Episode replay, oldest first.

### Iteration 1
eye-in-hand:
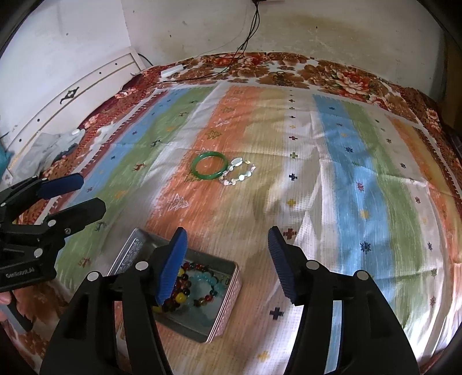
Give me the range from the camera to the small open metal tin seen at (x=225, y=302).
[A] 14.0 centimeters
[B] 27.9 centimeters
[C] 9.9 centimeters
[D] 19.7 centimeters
A
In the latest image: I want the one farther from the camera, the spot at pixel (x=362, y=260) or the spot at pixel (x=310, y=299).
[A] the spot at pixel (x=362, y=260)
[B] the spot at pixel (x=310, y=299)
A
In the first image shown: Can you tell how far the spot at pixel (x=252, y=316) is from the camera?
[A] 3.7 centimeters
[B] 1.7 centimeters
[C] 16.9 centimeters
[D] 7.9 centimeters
C

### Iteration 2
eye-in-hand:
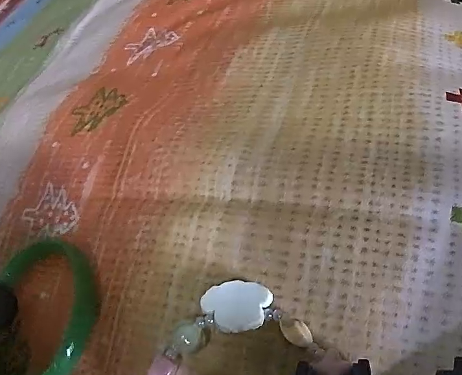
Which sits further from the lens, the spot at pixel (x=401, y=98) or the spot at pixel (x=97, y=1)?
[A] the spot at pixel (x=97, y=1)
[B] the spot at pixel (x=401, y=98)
A
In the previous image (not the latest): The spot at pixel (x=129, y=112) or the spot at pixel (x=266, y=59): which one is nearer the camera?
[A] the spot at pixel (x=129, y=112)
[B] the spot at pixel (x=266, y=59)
A
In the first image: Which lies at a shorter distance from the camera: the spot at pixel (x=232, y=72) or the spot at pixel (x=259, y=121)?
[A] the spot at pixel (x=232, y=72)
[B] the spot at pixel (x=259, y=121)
B

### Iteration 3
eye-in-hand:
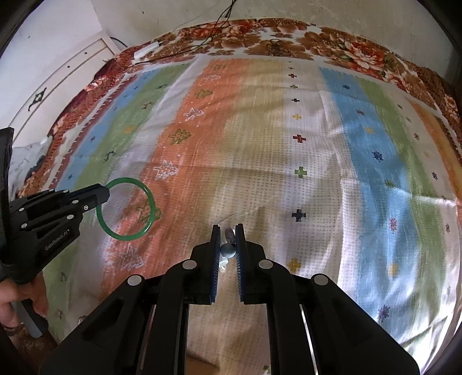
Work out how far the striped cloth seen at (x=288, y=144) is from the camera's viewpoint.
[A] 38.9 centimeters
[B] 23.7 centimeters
B
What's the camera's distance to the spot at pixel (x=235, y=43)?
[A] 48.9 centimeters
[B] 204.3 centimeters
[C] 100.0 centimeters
A

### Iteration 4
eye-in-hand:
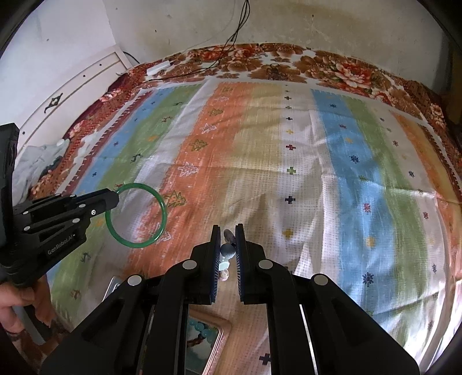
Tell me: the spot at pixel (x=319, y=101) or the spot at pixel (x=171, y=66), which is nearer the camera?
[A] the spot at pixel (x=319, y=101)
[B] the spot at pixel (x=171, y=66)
A
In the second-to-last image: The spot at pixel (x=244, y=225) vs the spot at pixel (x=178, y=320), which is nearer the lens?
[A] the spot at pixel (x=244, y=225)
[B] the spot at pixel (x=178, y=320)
B
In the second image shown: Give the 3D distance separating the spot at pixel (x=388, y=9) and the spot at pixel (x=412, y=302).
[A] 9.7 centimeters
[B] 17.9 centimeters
B
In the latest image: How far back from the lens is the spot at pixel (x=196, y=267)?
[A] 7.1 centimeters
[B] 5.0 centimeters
A
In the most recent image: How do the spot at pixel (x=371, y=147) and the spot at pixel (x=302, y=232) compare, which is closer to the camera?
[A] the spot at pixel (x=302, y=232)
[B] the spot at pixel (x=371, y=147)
A
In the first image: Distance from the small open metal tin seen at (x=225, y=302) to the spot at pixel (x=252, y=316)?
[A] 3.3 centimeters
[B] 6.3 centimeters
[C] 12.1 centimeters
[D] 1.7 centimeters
B
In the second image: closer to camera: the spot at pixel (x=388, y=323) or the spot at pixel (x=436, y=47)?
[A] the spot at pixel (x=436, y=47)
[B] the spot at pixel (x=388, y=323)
B
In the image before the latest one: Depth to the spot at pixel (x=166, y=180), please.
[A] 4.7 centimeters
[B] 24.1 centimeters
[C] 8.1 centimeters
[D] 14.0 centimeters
B
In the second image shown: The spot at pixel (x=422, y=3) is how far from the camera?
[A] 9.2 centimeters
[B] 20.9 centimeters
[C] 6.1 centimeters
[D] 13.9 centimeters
B
